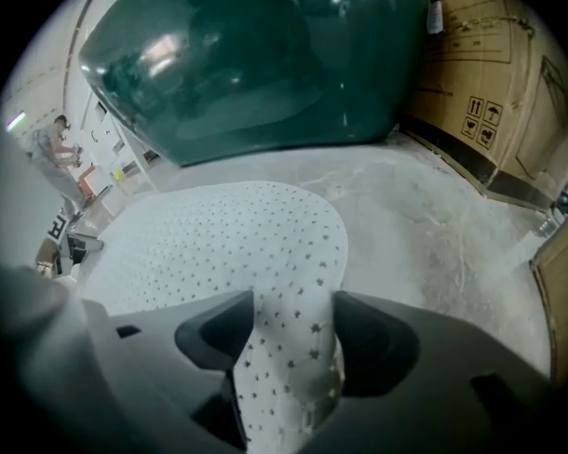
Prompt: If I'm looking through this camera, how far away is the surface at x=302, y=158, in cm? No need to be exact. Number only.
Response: 28

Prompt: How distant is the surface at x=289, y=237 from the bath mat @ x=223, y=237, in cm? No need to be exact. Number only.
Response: 8

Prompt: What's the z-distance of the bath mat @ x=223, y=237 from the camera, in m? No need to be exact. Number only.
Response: 0.17

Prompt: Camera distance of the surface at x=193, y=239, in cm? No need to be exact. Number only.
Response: 17

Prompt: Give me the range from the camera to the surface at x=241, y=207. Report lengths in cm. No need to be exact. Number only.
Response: 20

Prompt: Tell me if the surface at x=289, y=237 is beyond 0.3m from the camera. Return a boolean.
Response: false

